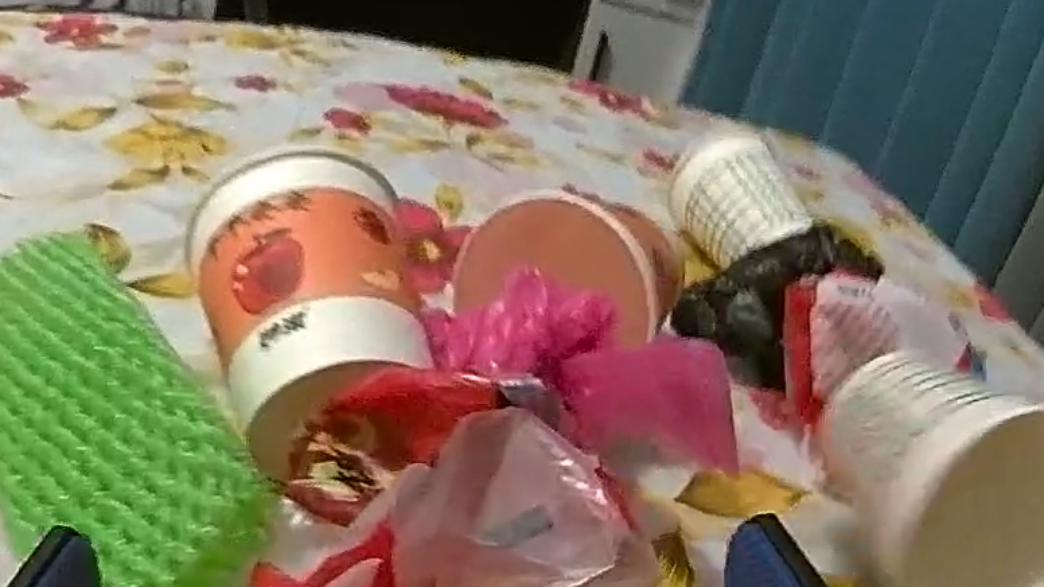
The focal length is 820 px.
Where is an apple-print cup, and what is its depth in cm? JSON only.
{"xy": [303, 304], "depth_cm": 21.1}
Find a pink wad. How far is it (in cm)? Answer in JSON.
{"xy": [585, 345], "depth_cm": 23.7}
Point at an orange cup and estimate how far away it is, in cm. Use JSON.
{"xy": [558, 264], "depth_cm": 25.9}
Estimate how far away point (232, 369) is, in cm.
21.6
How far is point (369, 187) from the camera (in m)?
0.254
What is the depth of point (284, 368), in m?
0.202
